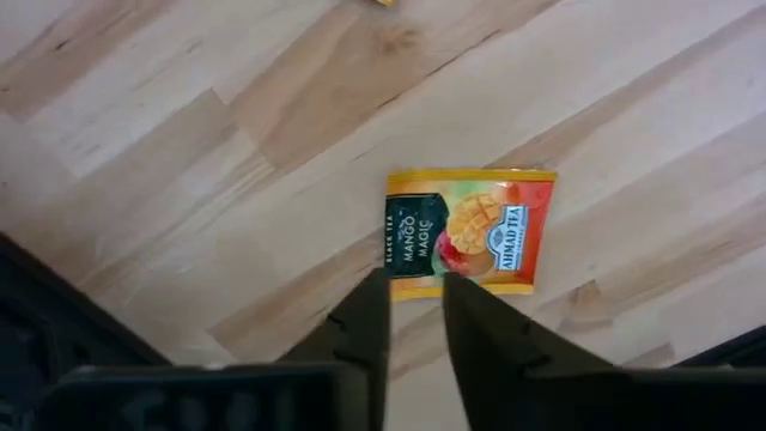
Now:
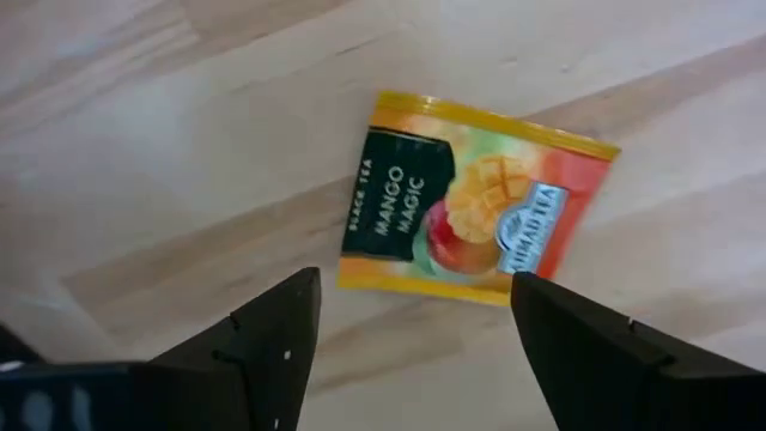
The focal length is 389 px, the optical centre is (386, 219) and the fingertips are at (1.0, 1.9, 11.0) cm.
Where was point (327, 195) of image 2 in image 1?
[367, 243]
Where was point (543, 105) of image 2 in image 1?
[497, 156]
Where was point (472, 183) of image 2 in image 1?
[461, 216]
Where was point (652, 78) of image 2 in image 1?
[566, 122]
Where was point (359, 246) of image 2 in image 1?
[396, 271]
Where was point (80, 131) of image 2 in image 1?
[213, 236]
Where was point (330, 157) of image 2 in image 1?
[365, 219]
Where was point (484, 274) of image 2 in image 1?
[486, 274]
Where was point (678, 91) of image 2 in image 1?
[587, 126]
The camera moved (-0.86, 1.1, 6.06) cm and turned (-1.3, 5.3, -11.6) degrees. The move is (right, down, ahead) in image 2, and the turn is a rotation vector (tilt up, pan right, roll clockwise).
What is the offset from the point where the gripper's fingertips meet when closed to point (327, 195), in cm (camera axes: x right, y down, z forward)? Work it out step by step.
Same point in image 1: (367, 243)
Lens distortion: small
Corrected for the turn = (367, 243) rotated by (1.3, -5.3, 11.6) degrees = (327, 226)
Shift in y = 226 - 195 = 31 px
Pixels from centre = 226 - 219 = 7 px
Depth = (focal length · move down - pixels from centre · move ahead) / shift = (389 · 1.1 - 7 · 6.06) / 31 = (427.9 - 42.42) / 31 = 385.48 / 31 = 12.4 cm
Right of the camera = (x - centre x) · depth / focal length = (327 - 386) · 12.4 / 389 = -1.9 cm
Down from the camera = (y - centre y) · depth / focal length = (195 - 219) · 12.4 / 389 = -0.8 cm
From the fingertips = (right, down, depth) - fingertips = (-1.9, -0.8, 12.4) - (1.0, 1.9, 11.0) = (-2.9, -2.7, 1.4) cm
Between the fingers? no
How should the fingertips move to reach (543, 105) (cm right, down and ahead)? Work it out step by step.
Same point in image 1: (497, 156)
Lens distortion: small
Corrected for the turn = (497, 156) rotated by (1.3, -5.3, 11.6) degrees = (470, 168)
Shift in x = 470 - 543 = -73 px
Pixels from centre = 470 - 386 = 84 px
Depth = (focal length · move right - pixels from centre · move ahead) / shift = (389 · (-0.86) - 84 · 6.06) / (-73) = (-334.54 - 509.04) / (-73) = -843.58 / (-73) = 11.6 cm
Right of the camera = (x - centre x) · depth / focal length = (543 - 386) · 11.6 / 389 = 4.7 cm
Down from the camera = (y - centre y) · depth / focal length = (105 - 219) · 11.6 / 389 = -3.4 cm
From the fingertips = (right, down, depth) - fingertips = (4.7, -3.4, 11.6) - (1.0, 1.9, 11.0) = (3.7, -5.3, 0.6) cm
Between the fingers? no
